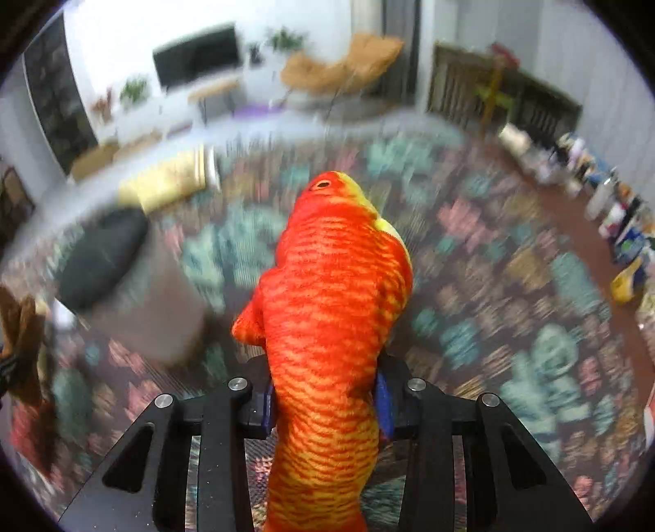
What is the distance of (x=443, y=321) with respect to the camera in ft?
0.64

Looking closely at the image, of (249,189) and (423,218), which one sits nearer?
(423,218)

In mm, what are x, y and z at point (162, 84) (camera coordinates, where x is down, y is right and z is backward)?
(-1908, -1655, -1649)

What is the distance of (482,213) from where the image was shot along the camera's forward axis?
273 mm

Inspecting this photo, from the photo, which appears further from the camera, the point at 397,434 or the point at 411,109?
the point at 411,109

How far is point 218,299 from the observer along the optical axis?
8.64 inches

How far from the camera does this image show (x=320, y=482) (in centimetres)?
6.7

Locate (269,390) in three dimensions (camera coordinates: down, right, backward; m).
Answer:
(0.041, -0.019, -0.079)

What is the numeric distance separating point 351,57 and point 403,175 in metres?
1.96

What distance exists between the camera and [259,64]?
1809mm

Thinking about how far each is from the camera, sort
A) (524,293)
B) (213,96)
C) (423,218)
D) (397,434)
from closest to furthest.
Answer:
(397,434), (524,293), (423,218), (213,96)

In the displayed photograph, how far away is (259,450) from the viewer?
5.65 inches

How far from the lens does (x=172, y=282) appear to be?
0.15m

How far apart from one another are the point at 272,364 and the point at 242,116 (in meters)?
2.46

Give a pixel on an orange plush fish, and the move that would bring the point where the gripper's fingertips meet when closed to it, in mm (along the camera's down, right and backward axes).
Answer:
(332, 295), offset (-28, 2, 42)

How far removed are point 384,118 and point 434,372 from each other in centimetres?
205.9

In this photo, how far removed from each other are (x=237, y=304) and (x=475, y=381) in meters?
0.21

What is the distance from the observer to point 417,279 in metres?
0.22
